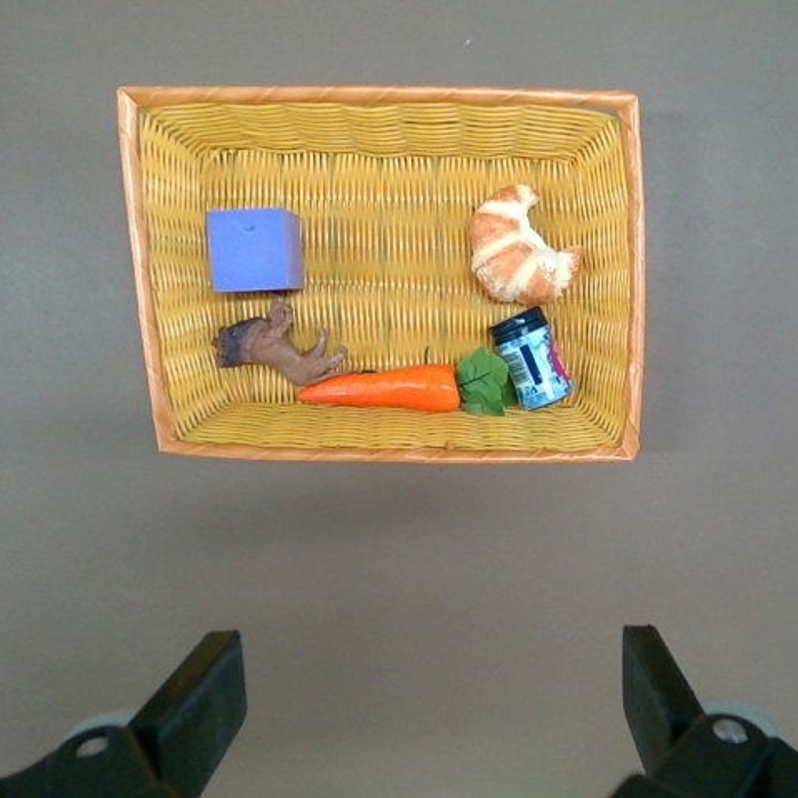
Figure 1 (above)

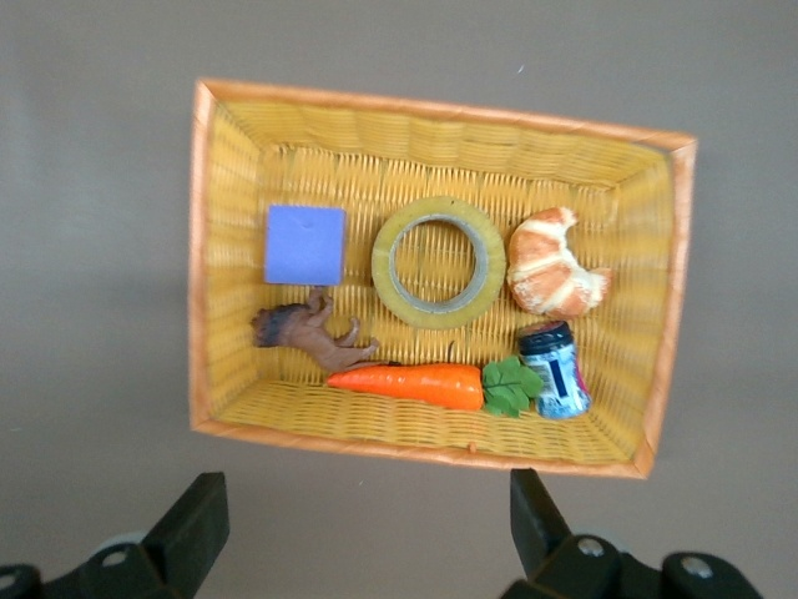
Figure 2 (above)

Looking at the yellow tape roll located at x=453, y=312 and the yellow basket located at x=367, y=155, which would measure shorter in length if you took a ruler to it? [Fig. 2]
the yellow tape roll

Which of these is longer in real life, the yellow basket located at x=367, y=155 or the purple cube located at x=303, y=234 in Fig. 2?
the yellow basket

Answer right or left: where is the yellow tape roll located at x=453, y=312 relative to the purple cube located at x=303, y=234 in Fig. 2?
right

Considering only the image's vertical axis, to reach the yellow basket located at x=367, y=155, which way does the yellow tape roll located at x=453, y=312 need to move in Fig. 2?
up

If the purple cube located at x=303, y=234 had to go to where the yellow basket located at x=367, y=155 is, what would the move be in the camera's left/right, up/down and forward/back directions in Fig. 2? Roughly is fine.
right: 0.05 m, up: 0.08 m, forward: 0.05 m

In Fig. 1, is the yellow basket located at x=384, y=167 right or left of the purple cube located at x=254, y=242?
right

